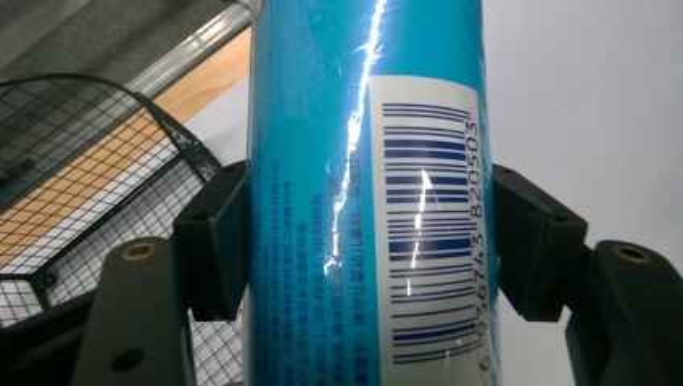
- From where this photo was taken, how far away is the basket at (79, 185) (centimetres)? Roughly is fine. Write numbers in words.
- thirty-five centimetres
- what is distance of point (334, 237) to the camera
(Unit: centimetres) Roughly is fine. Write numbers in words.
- seven centimetres
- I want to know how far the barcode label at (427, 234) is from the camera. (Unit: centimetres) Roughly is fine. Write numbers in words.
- seven centimetres
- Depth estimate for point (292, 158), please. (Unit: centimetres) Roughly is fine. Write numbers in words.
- eight centimetres
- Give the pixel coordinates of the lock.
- not in this picture
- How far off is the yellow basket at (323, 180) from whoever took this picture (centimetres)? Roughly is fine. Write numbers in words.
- not visible
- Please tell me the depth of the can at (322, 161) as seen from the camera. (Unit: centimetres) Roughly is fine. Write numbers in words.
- seven centimetres
